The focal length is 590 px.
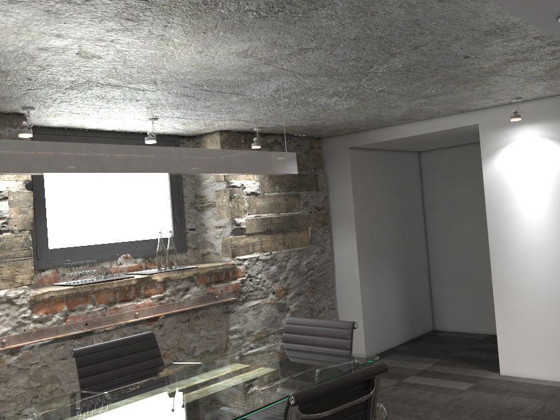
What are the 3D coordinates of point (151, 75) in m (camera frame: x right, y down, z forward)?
(-0.63, -0.66, 2.92)

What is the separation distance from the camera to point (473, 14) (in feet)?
7.67

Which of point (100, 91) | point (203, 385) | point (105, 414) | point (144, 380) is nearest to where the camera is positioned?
point (105, 414)

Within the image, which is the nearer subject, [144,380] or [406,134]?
[144,380]

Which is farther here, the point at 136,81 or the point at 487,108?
the point at 487,108

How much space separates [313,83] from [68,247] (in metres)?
2.10

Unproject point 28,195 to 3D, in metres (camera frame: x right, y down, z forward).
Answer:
(-1.51, -0.09, 3.60)

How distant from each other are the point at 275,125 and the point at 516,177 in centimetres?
194

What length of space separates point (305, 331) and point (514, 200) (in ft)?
7.57

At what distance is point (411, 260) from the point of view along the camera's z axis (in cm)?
639

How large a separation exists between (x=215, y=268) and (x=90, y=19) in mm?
2815

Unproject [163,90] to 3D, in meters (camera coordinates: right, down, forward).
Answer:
(-0.64, -0.66, 3.27)

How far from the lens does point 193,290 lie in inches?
176

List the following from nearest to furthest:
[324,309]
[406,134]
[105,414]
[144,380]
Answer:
[105,414]
[144,380]
[406,134]
[324,309]

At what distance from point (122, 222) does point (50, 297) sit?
101 centimetres

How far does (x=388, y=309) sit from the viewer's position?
19.6ft

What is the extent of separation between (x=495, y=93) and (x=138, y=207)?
9.13 feet

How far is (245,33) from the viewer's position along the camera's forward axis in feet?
7.78

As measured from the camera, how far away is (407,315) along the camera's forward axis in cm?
625

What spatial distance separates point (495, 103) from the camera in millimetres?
4547

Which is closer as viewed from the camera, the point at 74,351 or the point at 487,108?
the point at 74,351

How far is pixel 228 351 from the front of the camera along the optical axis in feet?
10.5

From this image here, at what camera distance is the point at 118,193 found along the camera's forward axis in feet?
14.9
